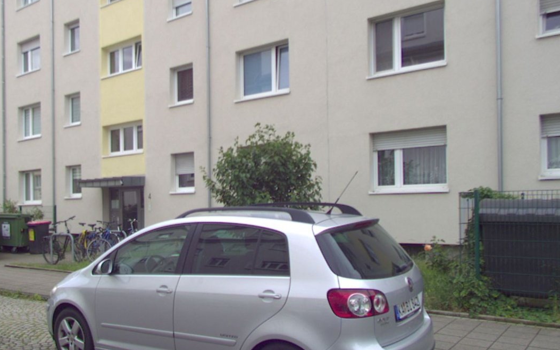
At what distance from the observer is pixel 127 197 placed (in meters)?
19.5

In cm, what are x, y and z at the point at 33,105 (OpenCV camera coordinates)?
(-1028, -287, 2098)

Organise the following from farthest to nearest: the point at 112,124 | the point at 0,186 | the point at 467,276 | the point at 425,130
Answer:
the point at 0,186 > the point at 112,124 > the point at 425,130 > the point at 467,276

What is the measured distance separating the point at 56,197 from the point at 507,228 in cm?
1716

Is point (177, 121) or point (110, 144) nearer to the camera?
point (177, 121)

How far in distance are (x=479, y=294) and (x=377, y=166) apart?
256 inches

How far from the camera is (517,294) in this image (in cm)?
721

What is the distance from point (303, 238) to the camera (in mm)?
4060

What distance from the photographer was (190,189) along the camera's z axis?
16.6 m

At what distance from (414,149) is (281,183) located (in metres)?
4.11

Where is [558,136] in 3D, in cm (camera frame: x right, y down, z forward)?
(540, -71, 1165)

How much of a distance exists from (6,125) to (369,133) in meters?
16.6

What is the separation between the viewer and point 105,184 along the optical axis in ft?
55.6

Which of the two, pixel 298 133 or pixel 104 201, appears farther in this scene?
pixel 104 201

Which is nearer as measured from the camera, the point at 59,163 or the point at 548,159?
the point at 548,159

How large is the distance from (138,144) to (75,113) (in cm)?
379

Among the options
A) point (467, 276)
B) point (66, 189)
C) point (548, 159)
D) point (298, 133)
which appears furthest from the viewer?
point (66, 189)

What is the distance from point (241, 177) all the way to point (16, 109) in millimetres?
15552

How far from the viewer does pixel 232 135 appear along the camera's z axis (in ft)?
50.6

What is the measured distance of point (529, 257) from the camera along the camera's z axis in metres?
7.07

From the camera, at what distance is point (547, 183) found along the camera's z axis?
37.4 ft

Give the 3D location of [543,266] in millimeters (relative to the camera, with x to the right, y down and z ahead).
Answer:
(3108, 1076, 6967)

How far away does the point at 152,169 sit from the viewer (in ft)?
56.2
